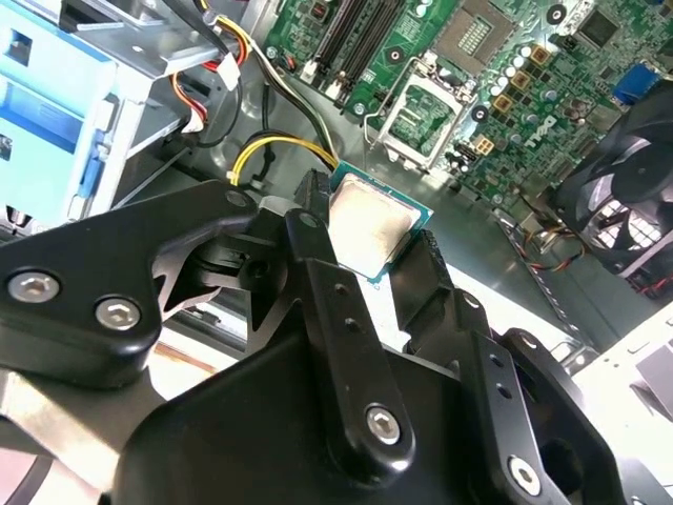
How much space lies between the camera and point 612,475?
0.082 meters

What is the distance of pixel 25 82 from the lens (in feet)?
0.512

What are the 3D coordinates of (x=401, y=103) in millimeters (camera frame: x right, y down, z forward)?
(45, -102, 288)

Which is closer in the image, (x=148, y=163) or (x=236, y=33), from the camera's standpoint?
(x=148, y=163)

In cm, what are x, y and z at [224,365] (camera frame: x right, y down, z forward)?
(-5.9, 6.2, 22.2)

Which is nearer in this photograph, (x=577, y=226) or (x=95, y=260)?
(x=95, y=260)

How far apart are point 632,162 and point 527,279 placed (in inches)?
3.48

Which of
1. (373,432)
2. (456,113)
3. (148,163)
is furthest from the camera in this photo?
(456,113)

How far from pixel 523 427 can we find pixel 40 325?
0.083 m

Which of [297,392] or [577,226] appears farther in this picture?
[577,226]

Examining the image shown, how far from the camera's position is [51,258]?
6.8cm

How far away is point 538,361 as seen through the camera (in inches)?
4.29

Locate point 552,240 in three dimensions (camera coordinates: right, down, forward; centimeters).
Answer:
(15.4, -0.7, 29.4)

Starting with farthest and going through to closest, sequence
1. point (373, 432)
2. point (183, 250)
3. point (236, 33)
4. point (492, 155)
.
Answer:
point (492, 155) > point (236, 33) > point (183, 250) > point (373, 432)

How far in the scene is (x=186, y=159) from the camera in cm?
33.6

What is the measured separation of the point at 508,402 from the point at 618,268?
16.0 cm

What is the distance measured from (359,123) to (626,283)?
0.205 metres

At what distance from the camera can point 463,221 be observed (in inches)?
13.37

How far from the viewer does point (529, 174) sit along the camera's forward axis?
1.060 ft

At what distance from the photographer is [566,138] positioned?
308 millimetres

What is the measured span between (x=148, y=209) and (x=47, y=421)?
4.4 centimetres

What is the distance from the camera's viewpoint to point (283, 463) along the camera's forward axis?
0.190ft

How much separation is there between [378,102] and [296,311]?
247mm
